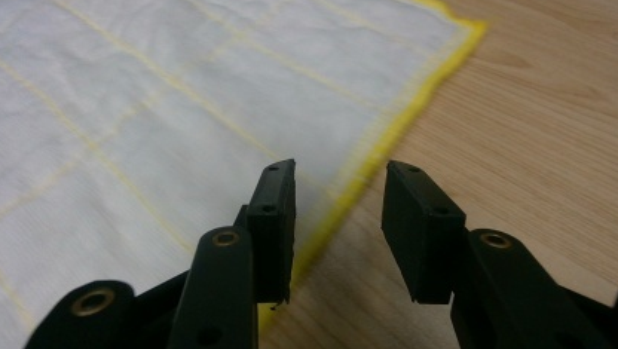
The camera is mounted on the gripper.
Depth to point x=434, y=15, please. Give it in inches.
7.2
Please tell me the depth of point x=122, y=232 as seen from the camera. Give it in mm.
111
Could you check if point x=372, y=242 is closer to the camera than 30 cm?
Yes.
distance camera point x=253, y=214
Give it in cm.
6.9
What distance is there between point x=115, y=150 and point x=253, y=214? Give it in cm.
9.2
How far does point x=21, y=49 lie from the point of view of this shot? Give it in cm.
15.8
